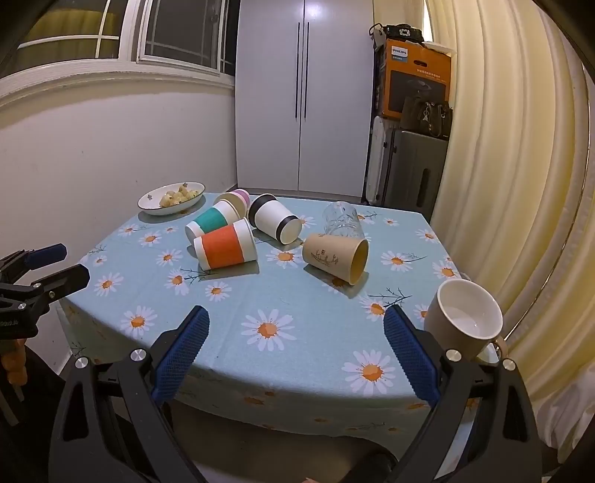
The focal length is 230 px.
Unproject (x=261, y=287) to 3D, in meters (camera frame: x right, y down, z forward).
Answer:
(-0.049, 0.059, 0.328)

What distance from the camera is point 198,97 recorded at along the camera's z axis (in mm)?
1041

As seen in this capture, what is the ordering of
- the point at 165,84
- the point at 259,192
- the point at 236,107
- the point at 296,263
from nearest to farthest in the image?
the point at 296,263 → the point at 165,84 → the point at 236,107 → the point at 259,192

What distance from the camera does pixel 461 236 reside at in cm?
94.3

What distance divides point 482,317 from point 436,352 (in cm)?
23.5

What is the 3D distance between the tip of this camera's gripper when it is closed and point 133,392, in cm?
9.7

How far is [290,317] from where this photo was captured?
28.3 cm

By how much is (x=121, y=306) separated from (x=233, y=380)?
216 millimetres

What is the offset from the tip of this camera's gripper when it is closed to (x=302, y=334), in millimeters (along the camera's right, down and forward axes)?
(7, 69, 131)

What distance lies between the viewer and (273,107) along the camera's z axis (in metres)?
1.433

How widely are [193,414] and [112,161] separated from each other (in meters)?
0.905

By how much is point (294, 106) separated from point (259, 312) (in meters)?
1.562

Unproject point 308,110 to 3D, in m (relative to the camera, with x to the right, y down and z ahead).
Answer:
(0.098, -0.970, 1.410)

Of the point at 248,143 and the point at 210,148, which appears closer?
the point at 210,148

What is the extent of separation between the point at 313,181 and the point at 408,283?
1.478 m

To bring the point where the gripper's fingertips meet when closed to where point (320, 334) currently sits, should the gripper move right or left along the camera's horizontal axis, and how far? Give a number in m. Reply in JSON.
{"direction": "right", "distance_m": 0.029}

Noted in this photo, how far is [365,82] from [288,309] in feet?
5.296

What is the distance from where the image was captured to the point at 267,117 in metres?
1.484

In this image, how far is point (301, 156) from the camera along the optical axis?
63.36 inches

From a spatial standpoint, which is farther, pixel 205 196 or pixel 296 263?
pixel 205 196

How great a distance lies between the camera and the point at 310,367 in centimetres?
22.2

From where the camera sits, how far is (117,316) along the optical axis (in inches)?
9.84

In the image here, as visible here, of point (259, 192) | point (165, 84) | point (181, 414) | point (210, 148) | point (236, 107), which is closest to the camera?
point (181, 414)

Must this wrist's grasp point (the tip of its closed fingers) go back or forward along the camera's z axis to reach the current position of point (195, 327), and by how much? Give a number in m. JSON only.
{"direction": "back", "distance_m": 0.034}

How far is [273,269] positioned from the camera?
1.200 feet

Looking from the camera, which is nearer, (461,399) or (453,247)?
(461,399)

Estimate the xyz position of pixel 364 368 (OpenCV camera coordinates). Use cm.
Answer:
(7.7, 13.4, 21.8)
